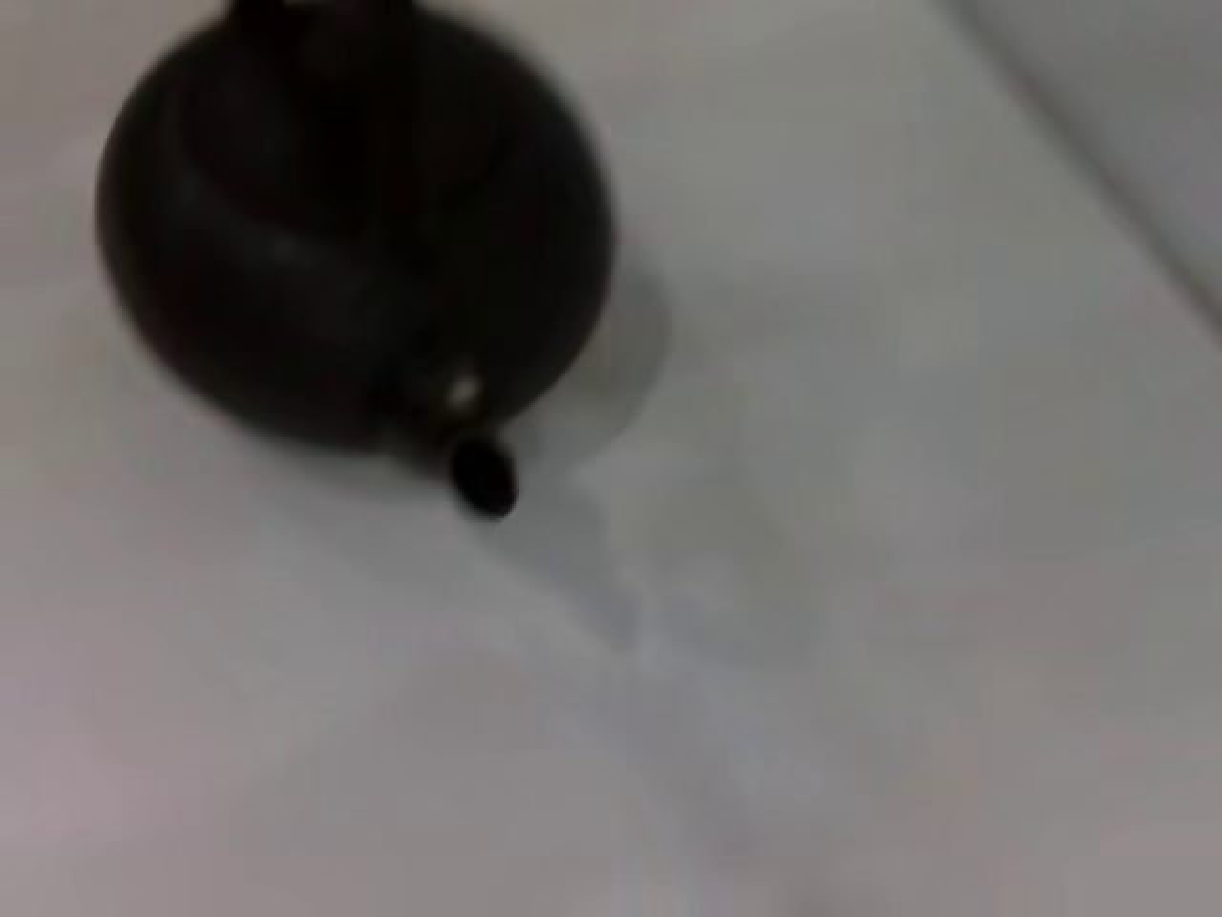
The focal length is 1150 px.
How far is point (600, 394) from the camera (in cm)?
32.1
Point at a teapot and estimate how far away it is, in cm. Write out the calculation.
Location: (356, 213)
Opposite edges: (112, 128), (597, 318)
Size in the image = √((597 − 112)² + (318 − 128)²) = 521 px
Actual size ≈ 11.6 cm
Depth = focal length × actual size ÷ size in the image = 1150 × 11.6 ÷ 521 = 25.6 cm
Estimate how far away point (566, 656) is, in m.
0.285
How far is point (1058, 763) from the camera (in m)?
0.287
